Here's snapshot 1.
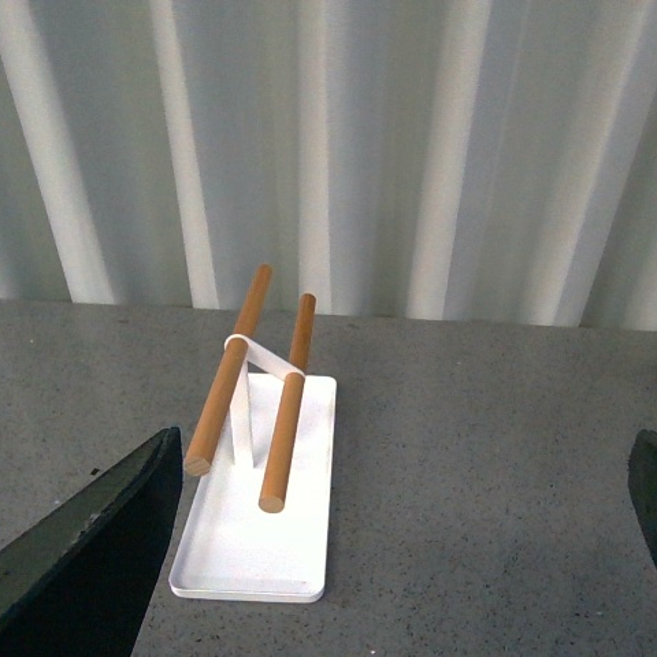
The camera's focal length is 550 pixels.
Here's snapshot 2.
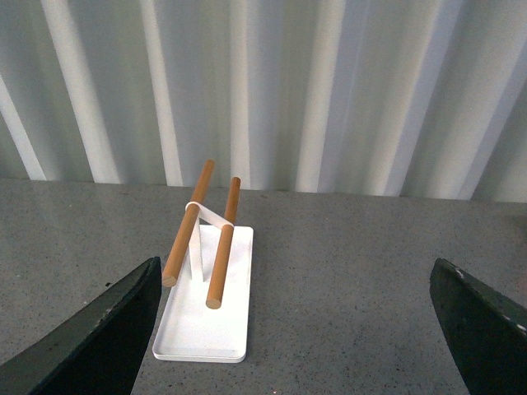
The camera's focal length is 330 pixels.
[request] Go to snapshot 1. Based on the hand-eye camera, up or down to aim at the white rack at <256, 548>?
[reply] Go down to aim at the white rack at <256, 548>.
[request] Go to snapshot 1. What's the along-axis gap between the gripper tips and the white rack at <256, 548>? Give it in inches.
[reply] About 7.6 inches.
